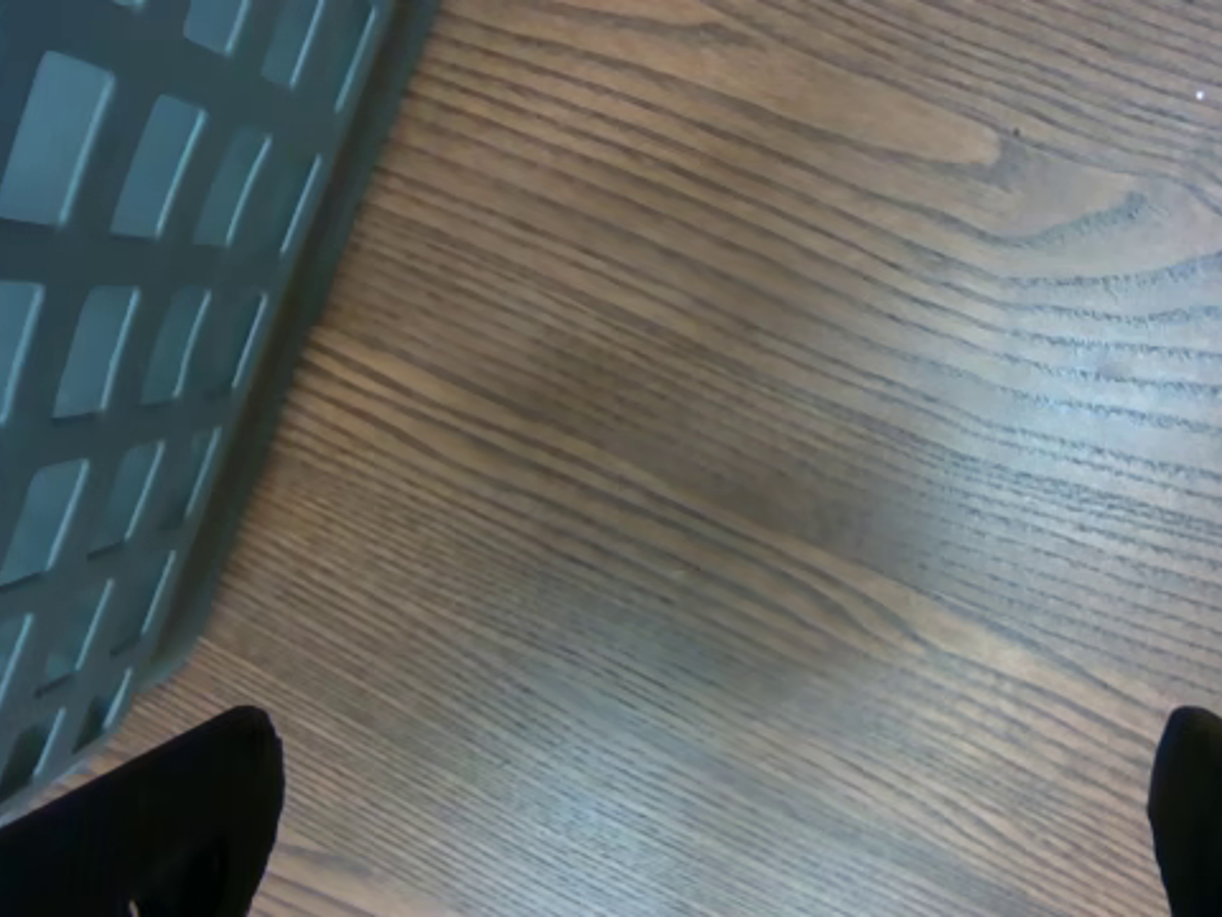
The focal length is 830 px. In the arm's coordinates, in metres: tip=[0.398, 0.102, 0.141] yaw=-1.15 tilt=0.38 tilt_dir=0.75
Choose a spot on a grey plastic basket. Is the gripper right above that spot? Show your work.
Grey plastic basket: pixel (136, 138)
Where the gripper would land: (767, 527)
Gap right in the image ≈ -0.106 m
Gap up in the image ≈ 0.084 m
Image right, in the arm's axes = (cos(yaw), sin(yaw)) = (cos(-1.15), sin(-1.15)) = (0.408, -0.913)
Image up, in the arm's axes = (-sin(yaw), cos(yaw)) = (0.913, 0.408)
Move = gap right × image right + gap up × image up = -0.106 × (0.408, -0.913) + 0.084 × (0.913, 0.408) = (0.033, 0.131) m
Target = tip + move = (0.398, 0.102) + (0.033, 0.131) = (0.431, 0.233) m
Distance to move = √(0.033² + 0.131²) = 0.135 m
Lined up (within 0.02 m)? 0.135 ≥ 0.02, so no
